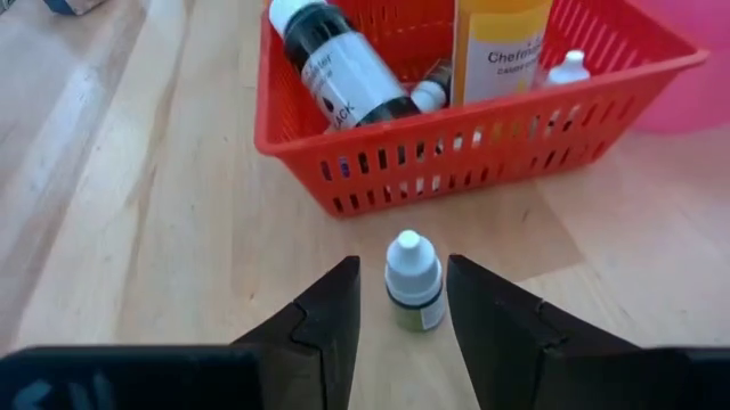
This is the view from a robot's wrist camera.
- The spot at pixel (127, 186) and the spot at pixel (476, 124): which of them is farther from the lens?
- the spot at pixel (127, 186)
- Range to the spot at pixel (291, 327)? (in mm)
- 64 millimetres
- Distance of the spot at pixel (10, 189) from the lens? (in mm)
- 219 millimetres
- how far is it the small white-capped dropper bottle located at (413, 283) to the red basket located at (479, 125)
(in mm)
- 59 millimetres
